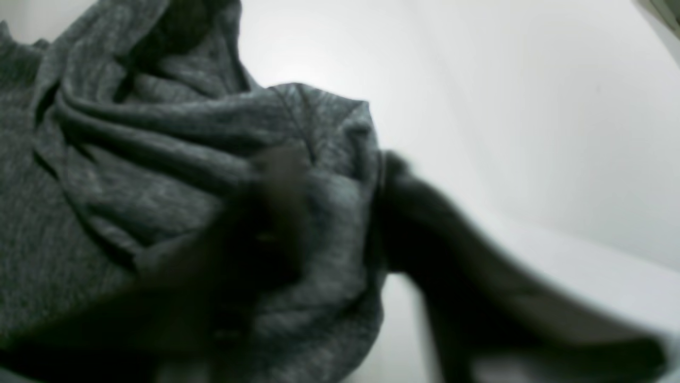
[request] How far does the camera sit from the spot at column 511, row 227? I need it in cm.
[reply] That's 21.1 centimeters.
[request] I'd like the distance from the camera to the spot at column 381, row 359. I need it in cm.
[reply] Looks like 16.8 centimeters.
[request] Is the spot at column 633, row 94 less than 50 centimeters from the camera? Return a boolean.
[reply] true
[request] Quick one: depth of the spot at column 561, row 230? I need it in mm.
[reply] Somewhere near 221 millimeters.
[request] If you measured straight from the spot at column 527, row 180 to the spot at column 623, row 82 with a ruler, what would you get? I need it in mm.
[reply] My estimate is 173 millimeters.
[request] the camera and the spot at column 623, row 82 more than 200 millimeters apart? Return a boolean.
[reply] true
